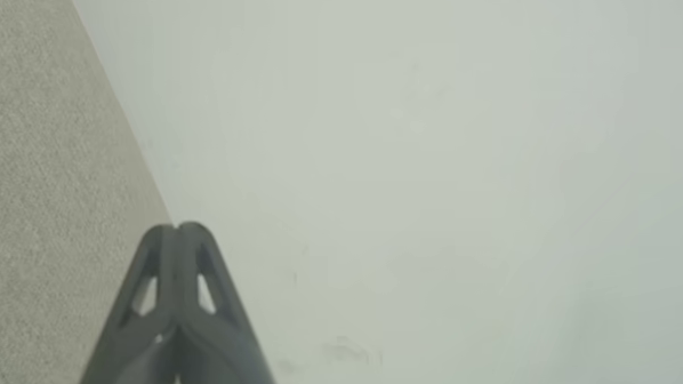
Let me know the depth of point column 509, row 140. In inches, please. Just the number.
28.5

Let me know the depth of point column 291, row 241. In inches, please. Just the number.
30.5

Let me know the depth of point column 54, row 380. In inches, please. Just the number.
8.8

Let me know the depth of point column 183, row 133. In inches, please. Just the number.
25.9

